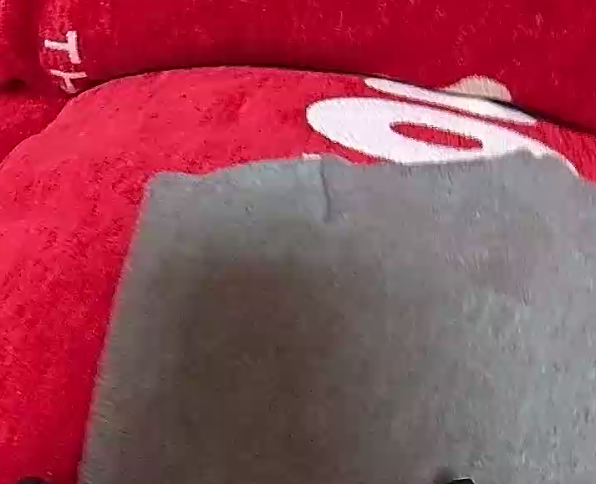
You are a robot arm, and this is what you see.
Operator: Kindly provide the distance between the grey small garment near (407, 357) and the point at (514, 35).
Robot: Around 0.188 metres
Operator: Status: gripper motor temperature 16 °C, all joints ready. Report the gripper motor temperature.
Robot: The gripper motor temperature is 16 °C.
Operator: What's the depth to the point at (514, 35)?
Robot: Around 0.234 metres
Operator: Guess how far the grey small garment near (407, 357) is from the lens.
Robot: Around 0.138 metres
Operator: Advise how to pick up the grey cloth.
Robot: Pinch an edge and lift gently.
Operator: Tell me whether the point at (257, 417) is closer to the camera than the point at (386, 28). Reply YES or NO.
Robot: YES
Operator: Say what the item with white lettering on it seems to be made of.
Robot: It seems to be made of soft, fuzzy fleece or plush fabric.
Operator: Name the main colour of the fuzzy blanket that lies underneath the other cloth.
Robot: The blanket underneath is mainly red.
